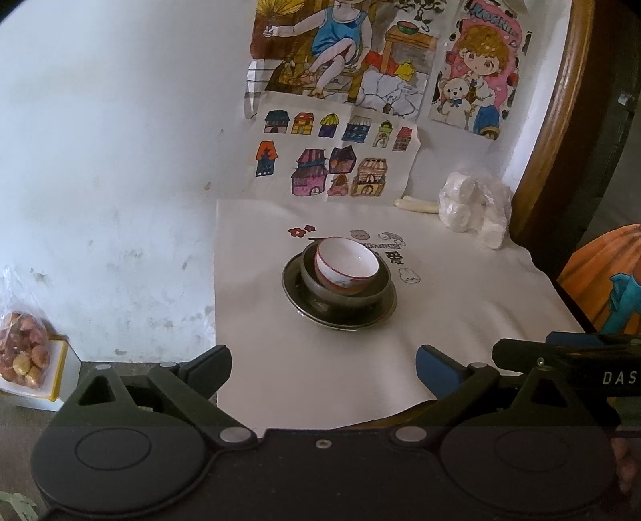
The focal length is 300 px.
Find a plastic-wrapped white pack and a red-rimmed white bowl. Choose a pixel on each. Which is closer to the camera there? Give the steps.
Plastic-wrapped white pack: at (472, 203), depth ≈ 68.3 cm
Red-rimmed white bowl: at (345, 266), depth ≈ 42.0 cm
Comparison: 42.0 < 68.3
Closer to the camera: red-rimmed white bowl
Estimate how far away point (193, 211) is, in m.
0.633
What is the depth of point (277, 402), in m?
0.323
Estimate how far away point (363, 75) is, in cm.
52.0
